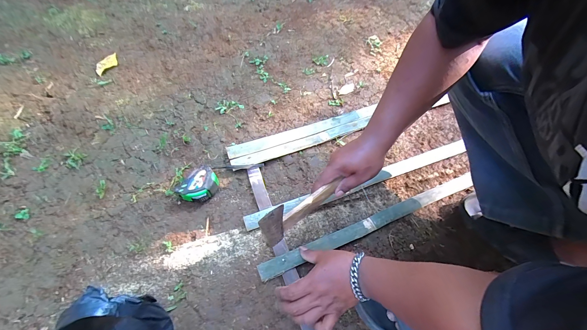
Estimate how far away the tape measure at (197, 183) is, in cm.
54.0
